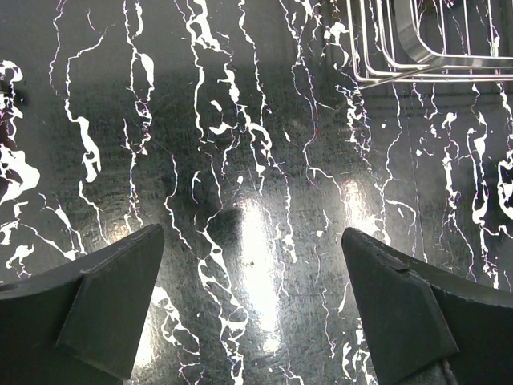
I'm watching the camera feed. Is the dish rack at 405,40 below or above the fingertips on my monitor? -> In the photo, the dish rack at 405,40 is above the fingertips.
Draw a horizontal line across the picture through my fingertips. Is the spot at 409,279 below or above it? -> In the picture, the spot at 409,279 is below the fingertips.
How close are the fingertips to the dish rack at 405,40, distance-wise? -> It's 157 mm.
